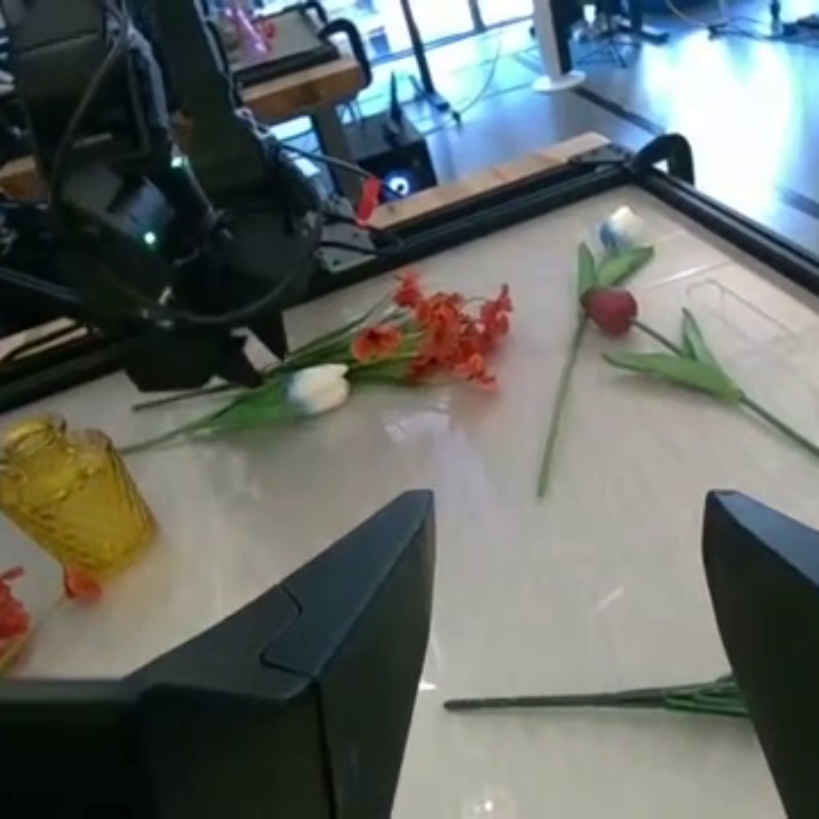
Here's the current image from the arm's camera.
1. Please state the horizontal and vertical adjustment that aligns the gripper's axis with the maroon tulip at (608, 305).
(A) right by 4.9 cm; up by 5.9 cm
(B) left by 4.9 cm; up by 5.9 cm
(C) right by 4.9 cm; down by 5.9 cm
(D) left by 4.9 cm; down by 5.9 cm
(C) right by 4.9 cm; down by 5.9 cm
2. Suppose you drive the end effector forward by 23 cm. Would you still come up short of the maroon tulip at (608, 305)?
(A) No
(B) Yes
(B) Yes
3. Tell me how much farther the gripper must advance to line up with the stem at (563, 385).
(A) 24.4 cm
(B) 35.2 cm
(B) 35.2 cm
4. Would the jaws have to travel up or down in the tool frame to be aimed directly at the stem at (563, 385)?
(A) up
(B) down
(B) down
